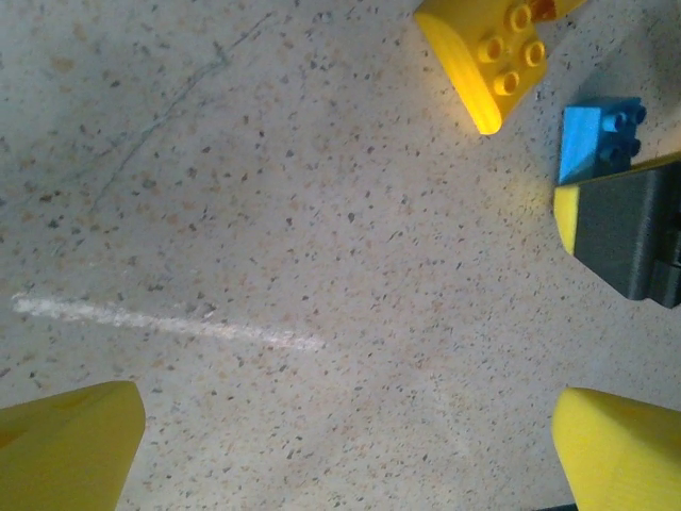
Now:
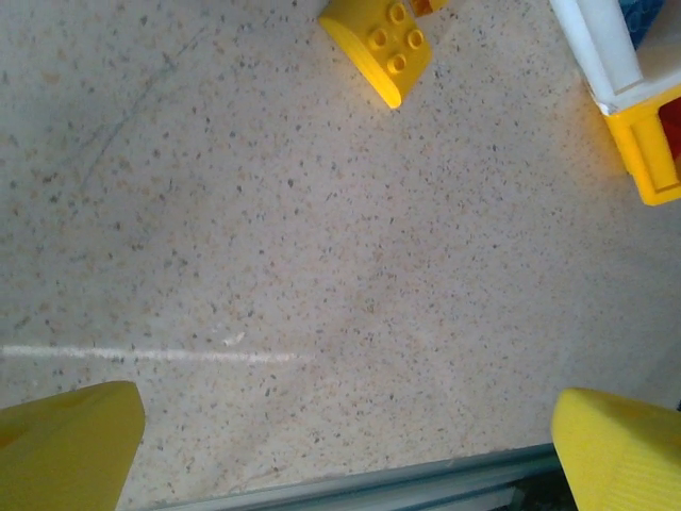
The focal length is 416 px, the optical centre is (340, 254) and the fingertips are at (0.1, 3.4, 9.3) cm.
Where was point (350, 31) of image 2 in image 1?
[456, 36]
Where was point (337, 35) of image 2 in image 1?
[435, 37]
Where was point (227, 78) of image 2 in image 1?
[292, 81]
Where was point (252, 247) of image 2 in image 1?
[295, 292]
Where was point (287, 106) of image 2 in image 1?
[361, 123]
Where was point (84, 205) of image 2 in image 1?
[92, 234]
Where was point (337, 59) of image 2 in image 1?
[429, 67]
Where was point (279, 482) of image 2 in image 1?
out of view
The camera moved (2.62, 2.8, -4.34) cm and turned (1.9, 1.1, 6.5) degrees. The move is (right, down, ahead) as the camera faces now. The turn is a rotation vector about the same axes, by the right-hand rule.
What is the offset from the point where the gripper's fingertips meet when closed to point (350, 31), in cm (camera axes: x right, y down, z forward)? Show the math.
Same point in image 1: (456, 36)
Lens distortion: small
Corrected for the turn = (456, 36) rotated by (-1.9, -1.1, -6.5) degrees = (422, 43)
Shift in x = 422 − 350 = 72 px
Pixels from centre = 422 − 340 = 82 px
Depth = (focal length × move right − pixels from centre × move ahead) / shift = (416 × 2.62 − 82 × (-4.34)) / 72 = (1089.92 − (-355.88)) / 72 = 1445.8 / 72 = 20.1 cm
Right of the camera = (x − centre x) × depth / focal length = (350 − 340) × 20.1 / 416 = 0.5 cm
Down from the camera = (y − centre y) × depth / focal length = (31 − 254) × 20.1 / 416 = -10.8 cm
Offset = (right, down, depth) − fingertips = (0.5, -10.8, 20.1) − (0.1, 3.4, 9.3) = (0.4, -14.2, 10.8) cm
If I closed now, would that point be between the fingertips? no
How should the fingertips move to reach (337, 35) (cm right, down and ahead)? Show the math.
Same point in image 1: (435, 37)
Lens distortion: small
Corrected for the turn = (435, 37) rotated by (-1.9, -1.1, -6.5) degrees = (401, 46)
Shift in x = 401 − 337 = 64 px
Pixels from centre = 401 − 340 = 61 px
Depth = (focal length × move right − pixels from centre × move ahead) / shift = (416 × 2.62 − 61 × (-4.34)) / 64 = (1089.92 − (-264.74)) / 64 = 1354.66 / 64 = 21.2 cm
Right of the camera = (x − centre x) × depth / focal length = (337 − 340) × 21.2 / 416 = -0.2 cm
Down from the camera = (y − centre y) × depth / focal length = (35 − 254) × 21.2 / 416 = -11.2 cm
Offset = (right, down, depth) − fingertips = (-0.2, -11.2, 21.2) − (0.1, 3.4, 9.3) = (-0.3, -14.6, 11.9) cm
If I closed now, would that point be between the fingertips? no
